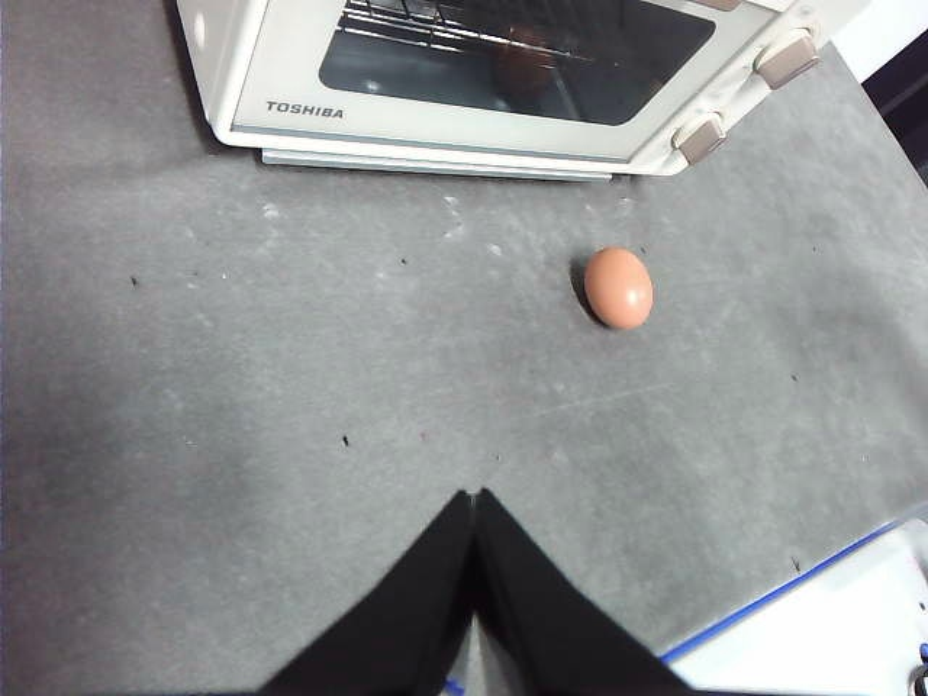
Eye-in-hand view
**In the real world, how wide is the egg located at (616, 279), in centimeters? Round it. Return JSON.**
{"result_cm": 5}

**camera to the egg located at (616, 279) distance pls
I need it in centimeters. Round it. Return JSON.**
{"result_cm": 44}

